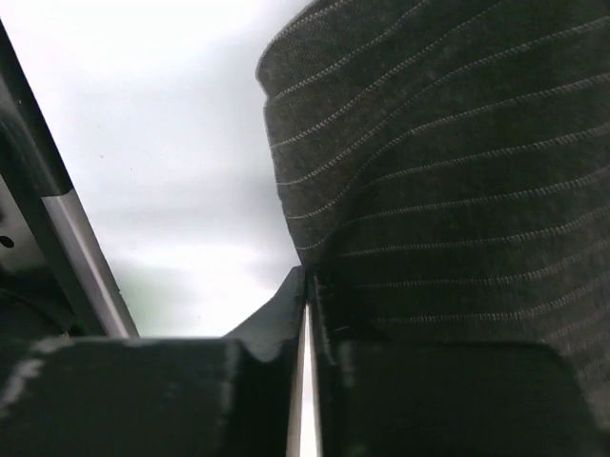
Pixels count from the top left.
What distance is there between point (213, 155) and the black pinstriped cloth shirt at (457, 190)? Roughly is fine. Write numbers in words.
Eighty-six millimetres.

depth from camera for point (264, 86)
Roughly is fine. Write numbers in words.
One hundred twenty millimetres.

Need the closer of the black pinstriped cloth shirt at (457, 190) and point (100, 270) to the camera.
The black pinstriped cloth shirt at (457, 190).

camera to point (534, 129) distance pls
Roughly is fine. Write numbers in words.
One hundred five millimetres.

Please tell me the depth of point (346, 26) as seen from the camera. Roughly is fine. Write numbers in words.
One hundred seven millimetres.

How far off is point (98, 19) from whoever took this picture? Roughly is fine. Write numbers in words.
One hundred eighteen millimetres.

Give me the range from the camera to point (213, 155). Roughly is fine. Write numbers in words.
One hundred thirty-eight millimetres.

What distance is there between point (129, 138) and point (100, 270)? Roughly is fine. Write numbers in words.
Seventy-four millimetres.

